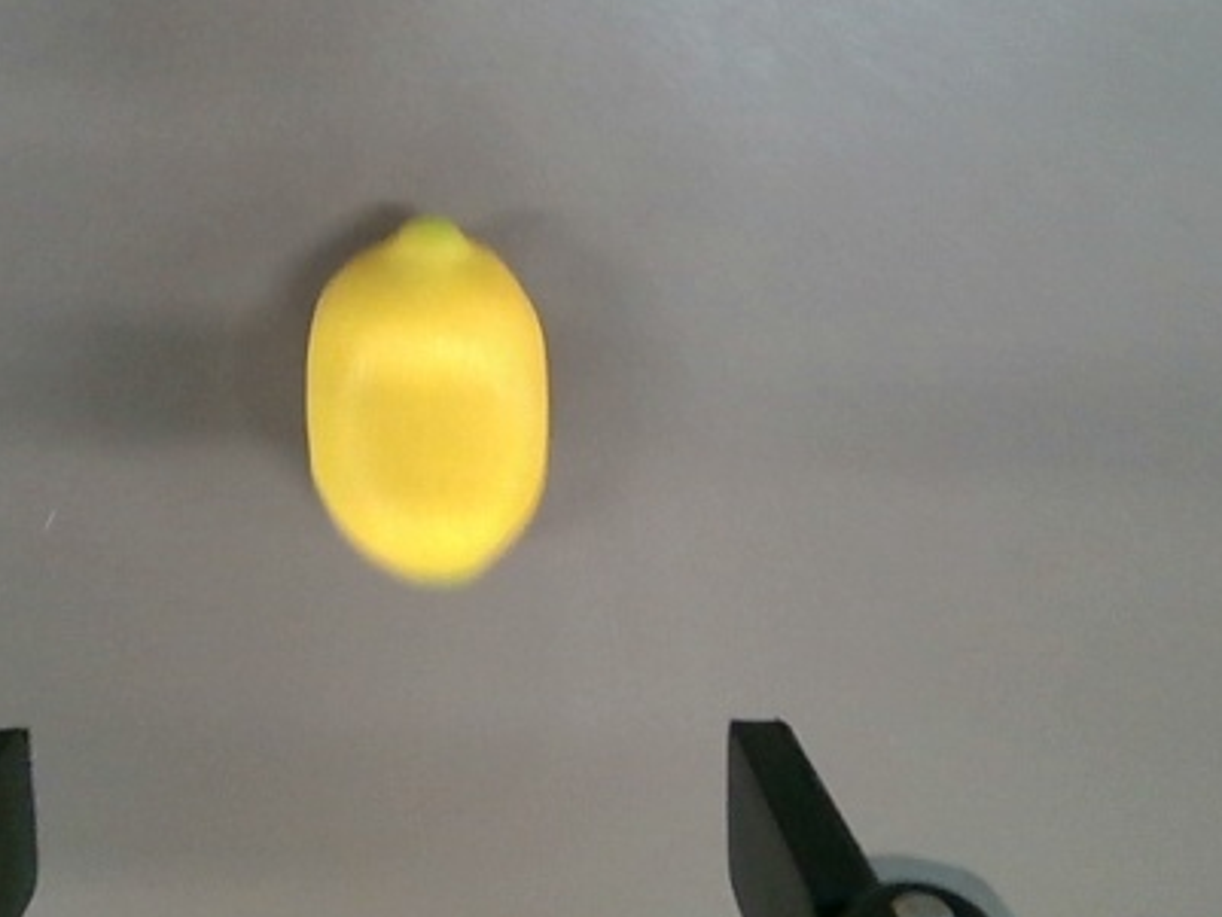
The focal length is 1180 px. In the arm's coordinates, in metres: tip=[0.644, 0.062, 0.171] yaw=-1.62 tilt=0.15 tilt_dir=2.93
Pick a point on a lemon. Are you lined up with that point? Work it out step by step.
Lemon: at (431, 409)
Going straight down, the gripper lands at: (416, 459)
Offset right in the picture ≈ 0.003 m
Offset up in the picture ≈ 0.012 m
Picture right, in the arm's axes = (cos(yaw), sin(yaw)) = (cos(-1.62), sin(-1.62)) = (-0.049, -0.999)
Picture up, in the arm's axes = (-sin(yaw), cos(yaw)) = (0.999, -0.049)
Move = offset right × picture right + offset up × picture up = 0.003 × (-0.049, -0.999) + 0.012 × (0.999, -0.049) = (0.012, -0.004) m
Goal = tip + move = (0.644, 0.062) + (0.012, -0.004) = (0.656, 0.058) m
Length of the move = √(0.012² + (-0.004)²) = 0.013 m
Lined up (within 0.02 m)? 0.013 < 0.02, so yes
